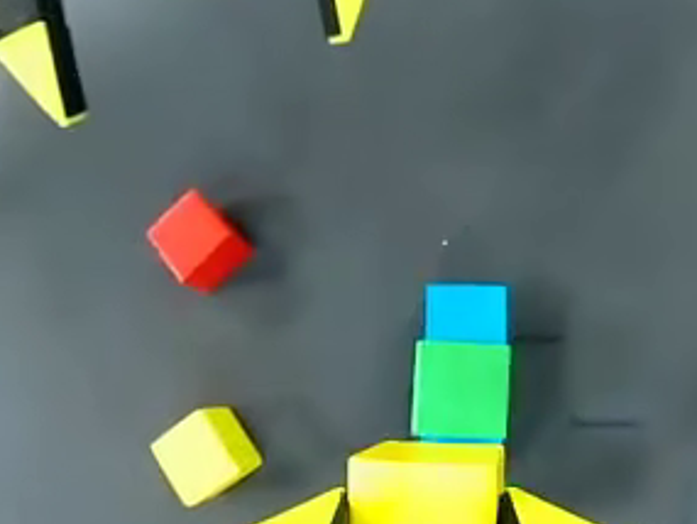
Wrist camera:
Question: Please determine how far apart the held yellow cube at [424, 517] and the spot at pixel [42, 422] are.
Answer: I get 24.5 cm.

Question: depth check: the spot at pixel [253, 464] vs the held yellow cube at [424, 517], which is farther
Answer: the spot at pixel [253, 464]

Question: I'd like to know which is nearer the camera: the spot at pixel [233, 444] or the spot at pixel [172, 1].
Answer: The spot at pixel [233, 444].

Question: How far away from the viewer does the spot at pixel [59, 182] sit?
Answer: Looks like 27.1 cm.

